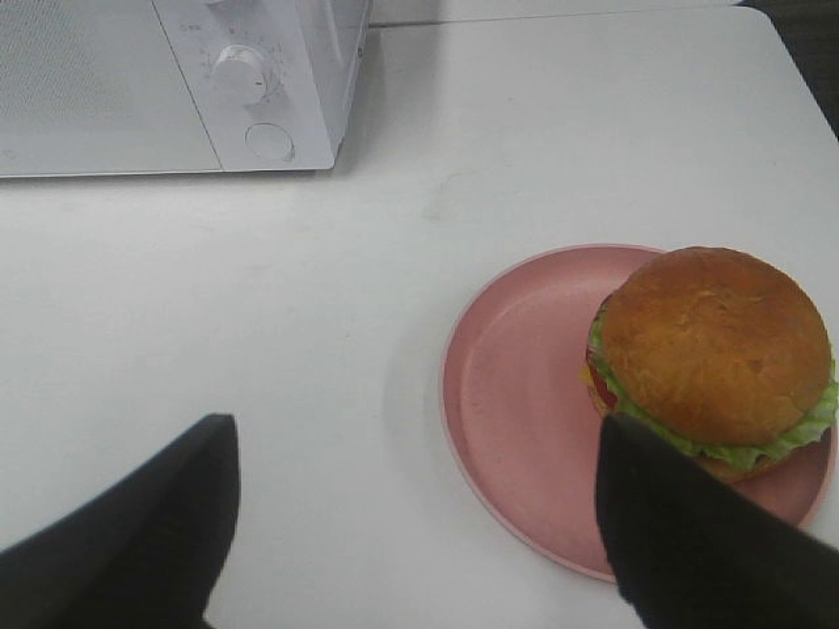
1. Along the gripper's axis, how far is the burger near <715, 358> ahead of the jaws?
About 0.158 metres.
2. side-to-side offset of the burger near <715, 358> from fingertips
Right: 0.134 metres.
